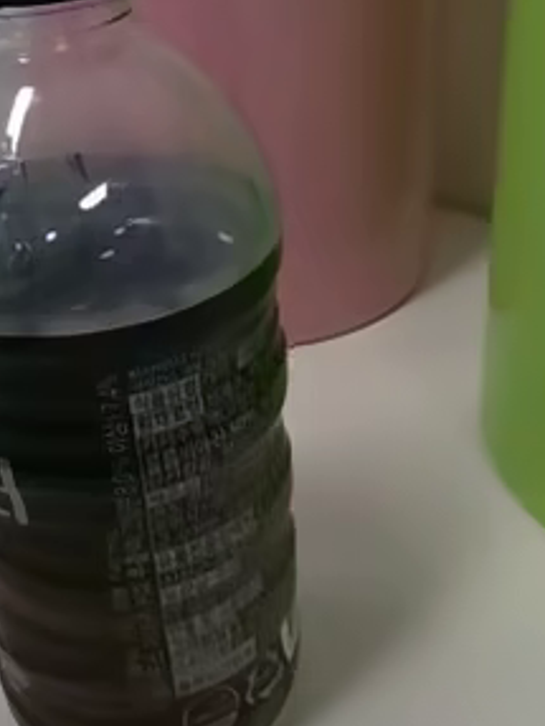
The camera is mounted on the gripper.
> Say whether the bottle @ (100, 346) is located less than 6.4 cm from the camera that shot this.
no
> Say the depth of the spot at pixel (117, 392). [centimetres]
Approximately 15.1 cm.
> Which is more close to camera, the spot at pixel (221, 303) or the spot at pixel (363, 607)?
The spot at pixel (221, 303) sits closer.
> What's the distance to the spot at pixel (79, 151) from the camera position, in centimetres?
It's roughly 14.3 cm from the lens.
> Can you tell how far the spot at pixel (209, 232) is from the camera, in centimetres?
I'd say 15.2 cm.
> Tell me which of the spot at pixel (361, 534) and the spot at pixel (452, 201) is more distant from the lens.
The spot at pixel (452, 201) lies farther out.
> What is the true 3D distance from the spot at pixel (361, 534) to the bottle @ (100, 346), in centimetres?
~14.8 cm
